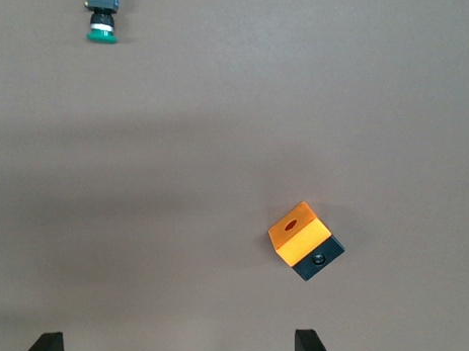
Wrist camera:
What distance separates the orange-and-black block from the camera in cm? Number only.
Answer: 53.1
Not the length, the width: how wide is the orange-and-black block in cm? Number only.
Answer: 7.3
